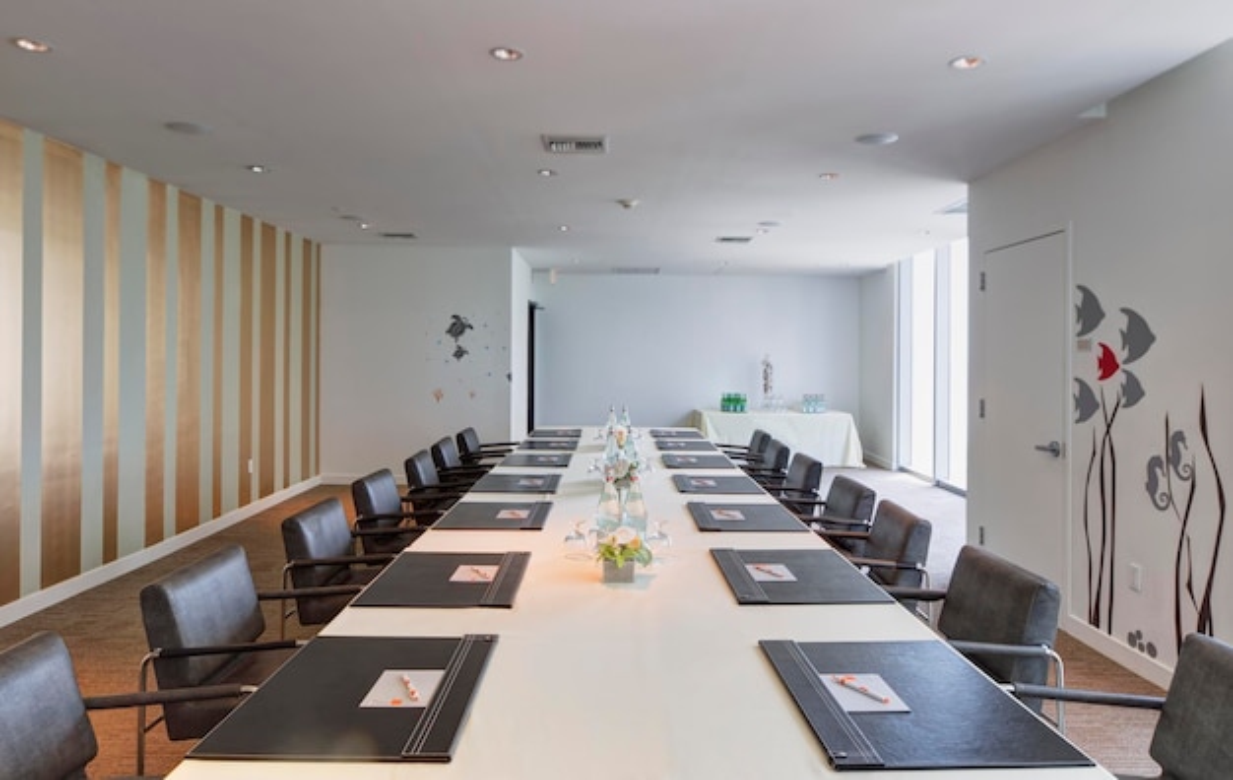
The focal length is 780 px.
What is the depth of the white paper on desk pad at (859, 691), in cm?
139.6
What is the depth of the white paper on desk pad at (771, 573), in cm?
219.7
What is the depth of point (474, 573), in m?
2.17
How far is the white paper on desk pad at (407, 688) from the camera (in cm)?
142.0
